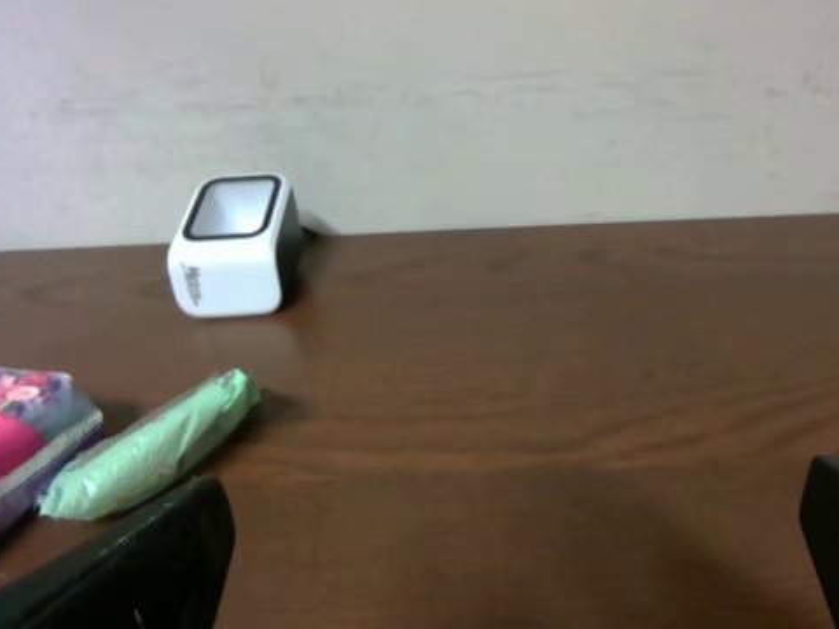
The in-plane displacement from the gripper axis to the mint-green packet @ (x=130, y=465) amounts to 192 millimetres left and 120 millimetres down.
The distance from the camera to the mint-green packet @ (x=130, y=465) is 287 millimetres.
